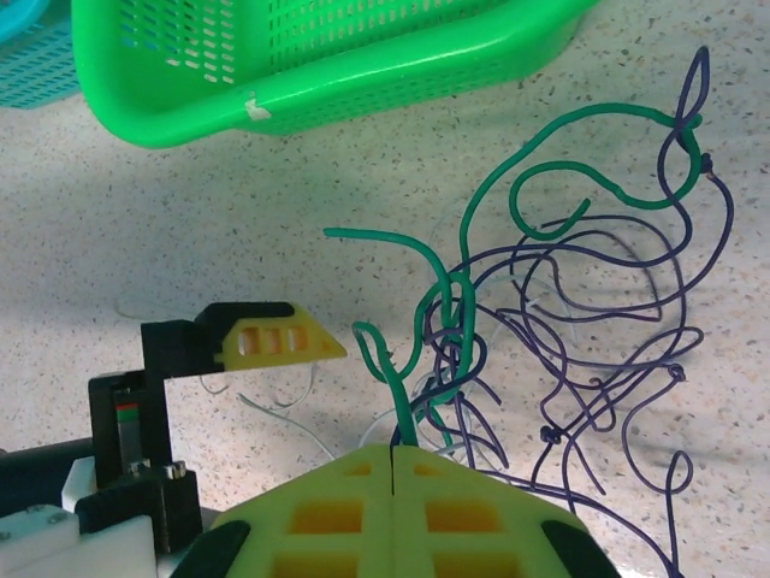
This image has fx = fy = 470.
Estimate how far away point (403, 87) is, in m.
0.215
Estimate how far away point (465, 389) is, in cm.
24.2
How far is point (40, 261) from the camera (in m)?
0.401
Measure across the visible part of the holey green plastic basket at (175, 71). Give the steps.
Actual span ≈ 21.9 cm
Opposite edges: (78, 73), (531, 73)
Apparent span = 531 − 78 = 453 px
